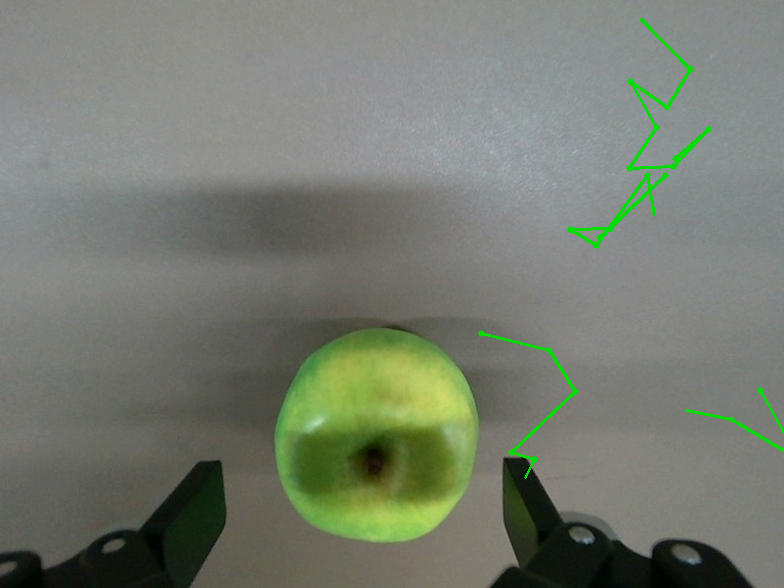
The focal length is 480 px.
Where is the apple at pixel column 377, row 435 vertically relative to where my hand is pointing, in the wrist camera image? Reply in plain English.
About 0.5 inches up.
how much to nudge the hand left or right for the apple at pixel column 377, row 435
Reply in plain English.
0.2 inches to the right, roughly.
